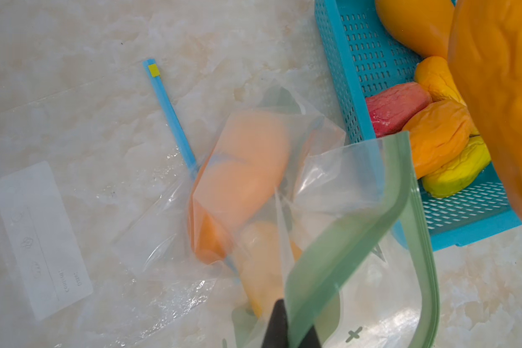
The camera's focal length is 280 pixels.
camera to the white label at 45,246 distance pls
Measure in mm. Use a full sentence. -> The range from the camera to the white label at 45,246 is 279 millimetres.
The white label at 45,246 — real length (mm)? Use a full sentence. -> The longest measurement of the white label at 45,246 is around 136 millimetres.
